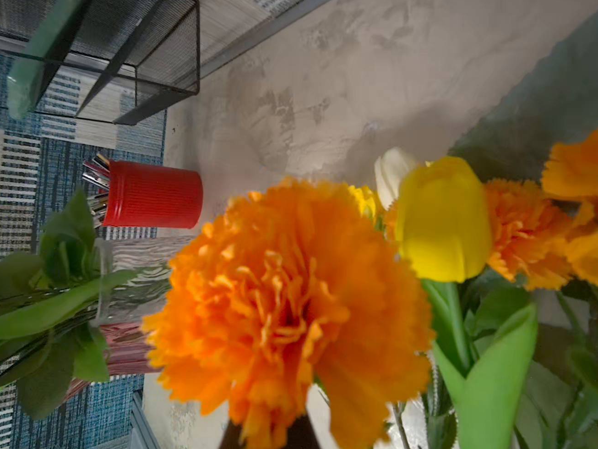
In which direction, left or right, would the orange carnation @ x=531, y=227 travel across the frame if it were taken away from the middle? Right
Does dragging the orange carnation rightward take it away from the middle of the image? Yes
